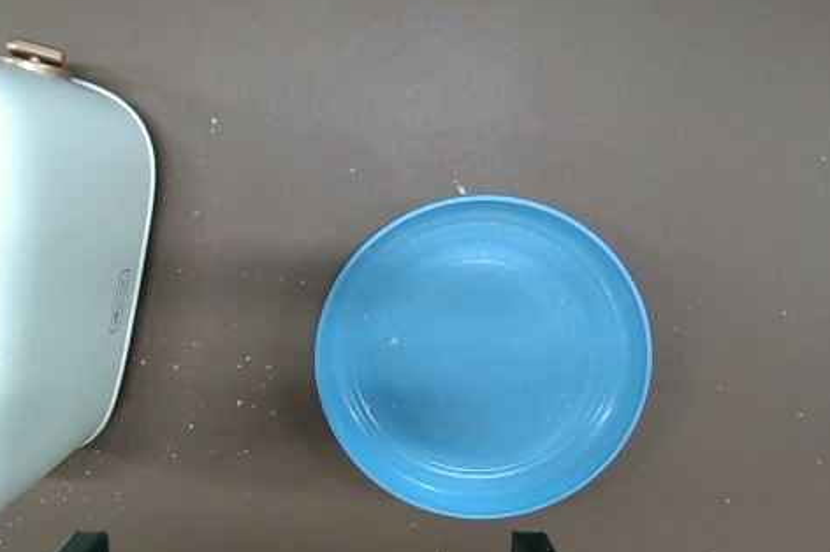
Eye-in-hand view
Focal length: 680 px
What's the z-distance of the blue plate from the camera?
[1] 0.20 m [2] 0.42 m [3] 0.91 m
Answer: 2
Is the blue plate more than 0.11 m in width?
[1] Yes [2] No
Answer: 1
